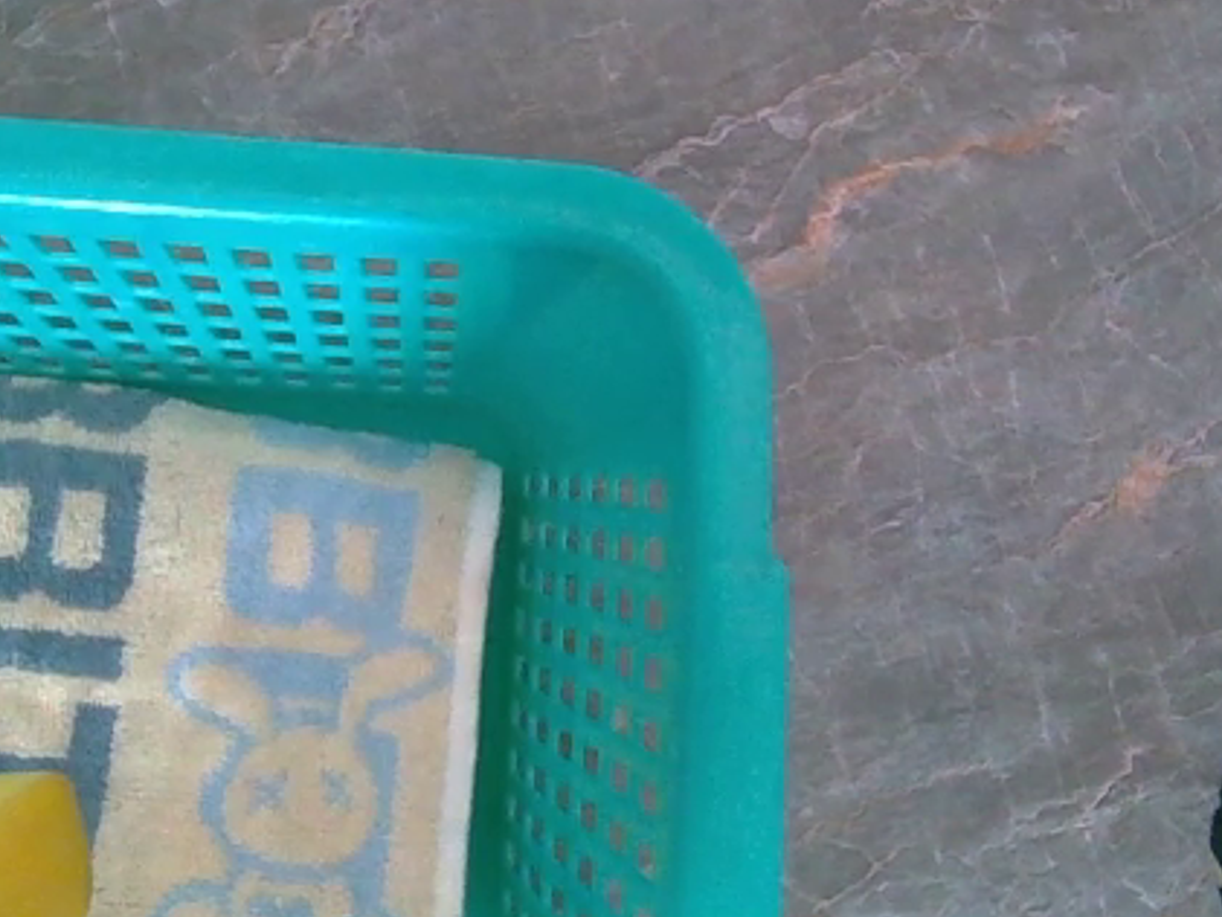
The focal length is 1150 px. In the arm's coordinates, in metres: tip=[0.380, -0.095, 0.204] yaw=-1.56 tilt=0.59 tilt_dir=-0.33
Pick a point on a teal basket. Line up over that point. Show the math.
Teal basket: at (532, 314)
Spot straight below the gripper: (494, 611)
Error right in the picture ≈ 0.004 m
Error up in the picture ≈ 0.058 m
Picture right, in the arm's axes = (cos(yaw), sin(yaw)) = (cos(-1.56), sin(-1.56)) = (0.011, -1.000)
Picture up, in the arm's axes = (-sin(yaw), cos(yaw)) = (1.000, 0.011)
Move = error right * picture right + error up * picture up = 0.004 * (0.011, -1.000) + 0.058 * (1.000, 0.011) = (0.058, -0.003) m
Target = tip + move = (0.380, -0.095) + (0.058, -0.003) = (0.438, -0.098) m
Distance to move = sqrt(0.058^2 + (-0.003)^2) = 0.058 m
Already lined up (within 0.02 m)? 0.058 >= 0.02, so no
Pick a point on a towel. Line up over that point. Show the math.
Towel: at (210, 613)
Spot straight below the gripper: (494, 611)
Error right in the picture ≈ -0.060 m
Error up in the picture ≈ 0.001 m
Picture right, in the arm's axes = (cos(yaw), sin(yaw)) = (cos(-1.56), sin(-1.56)) = (0.011, -1.000)
Picture up, in the arm's axes = (-sin(yaw), cos(yaw)) = (1.000, 0.011)
Move = error right * picture right + error up * picture up = -0.060 * (0.011, -1.000) + 0.001 * (1.000, 0.011) = (0.000, 0.060) m
Target = tip + move = (0.380, -0.095) + (0.000, 0.060) = (0.380, -0.035) m
Distance to move = sqrt(0.000^2 + 0.060^2) = 0.060 m
Already lined up (within 0.02 m)? 0.060 >= 0.02, so no
